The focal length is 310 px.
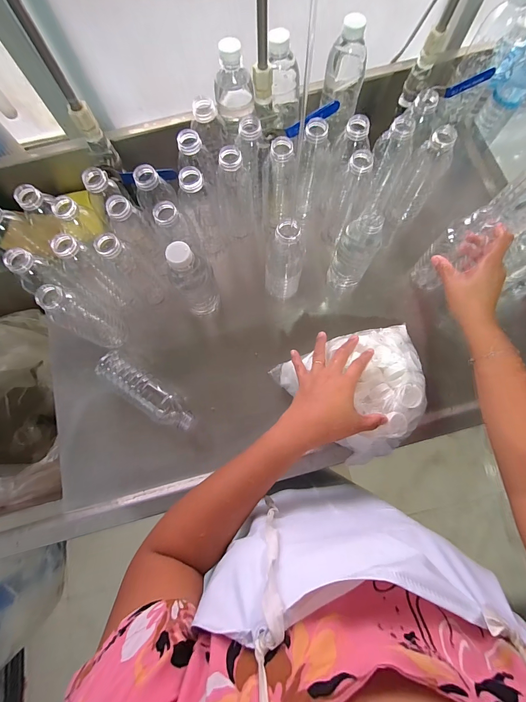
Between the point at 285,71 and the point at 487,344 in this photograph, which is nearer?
the point at 487,344

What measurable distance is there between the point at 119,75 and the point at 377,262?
568 mm

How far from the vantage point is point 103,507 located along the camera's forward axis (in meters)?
0.49

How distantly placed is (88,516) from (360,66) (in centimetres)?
80.5

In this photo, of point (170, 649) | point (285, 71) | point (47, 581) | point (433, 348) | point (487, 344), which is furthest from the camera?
point (47, 581)

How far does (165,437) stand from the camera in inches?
20.13

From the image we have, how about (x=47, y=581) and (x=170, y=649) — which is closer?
(x=170, y=649)

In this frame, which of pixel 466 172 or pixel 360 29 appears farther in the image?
pixel 466 172

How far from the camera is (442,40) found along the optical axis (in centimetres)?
42.4

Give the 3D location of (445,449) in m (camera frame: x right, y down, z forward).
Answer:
(0.739, 0.397, 1.246)

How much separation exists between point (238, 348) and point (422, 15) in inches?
25.14

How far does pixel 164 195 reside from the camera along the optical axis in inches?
17.76

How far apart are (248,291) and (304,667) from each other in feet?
2.04

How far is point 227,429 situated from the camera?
1.654 ft

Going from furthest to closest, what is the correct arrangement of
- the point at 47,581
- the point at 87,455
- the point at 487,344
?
the point at 47,581
the point at 87,455
the point at 487,344

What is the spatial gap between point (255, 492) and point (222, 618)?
0.13 m

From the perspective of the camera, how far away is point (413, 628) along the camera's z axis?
0.655 ft

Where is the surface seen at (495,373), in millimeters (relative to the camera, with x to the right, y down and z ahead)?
(291, 28, 386)

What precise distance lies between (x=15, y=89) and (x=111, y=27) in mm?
207

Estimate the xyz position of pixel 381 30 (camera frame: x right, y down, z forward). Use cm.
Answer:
(20.7, -55.8, 53.8)

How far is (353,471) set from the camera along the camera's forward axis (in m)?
1.32

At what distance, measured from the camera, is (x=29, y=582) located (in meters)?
1.05

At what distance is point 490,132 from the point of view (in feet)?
2.05
